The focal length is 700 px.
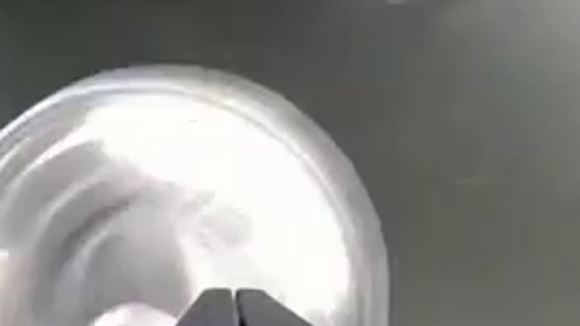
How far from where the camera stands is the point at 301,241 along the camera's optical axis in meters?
0.14

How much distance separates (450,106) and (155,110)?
84mm

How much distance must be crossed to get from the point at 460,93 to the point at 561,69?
0.103 feet

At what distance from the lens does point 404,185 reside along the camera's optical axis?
182 mm

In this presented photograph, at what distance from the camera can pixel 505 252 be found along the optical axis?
7.50 inches

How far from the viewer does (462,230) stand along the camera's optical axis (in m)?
0.19

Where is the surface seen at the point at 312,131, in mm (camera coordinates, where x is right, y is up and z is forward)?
(5, 7, 174)

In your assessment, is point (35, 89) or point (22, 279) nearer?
point (22, 279)

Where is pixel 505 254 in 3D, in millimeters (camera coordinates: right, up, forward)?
(55, -24, 190)

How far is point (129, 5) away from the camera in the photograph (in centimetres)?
16.1

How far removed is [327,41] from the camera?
178 mm

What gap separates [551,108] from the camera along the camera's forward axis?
19.9 cm

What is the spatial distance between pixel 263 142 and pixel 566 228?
9.8 centimetres

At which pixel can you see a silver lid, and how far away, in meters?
[145,275], 0.129 meters

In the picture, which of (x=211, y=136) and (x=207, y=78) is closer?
(x=211, y=136)

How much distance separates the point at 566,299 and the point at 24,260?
0.14 m

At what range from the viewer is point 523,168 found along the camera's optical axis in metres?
0.19

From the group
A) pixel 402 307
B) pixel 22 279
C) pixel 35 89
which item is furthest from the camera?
pixel 402 307
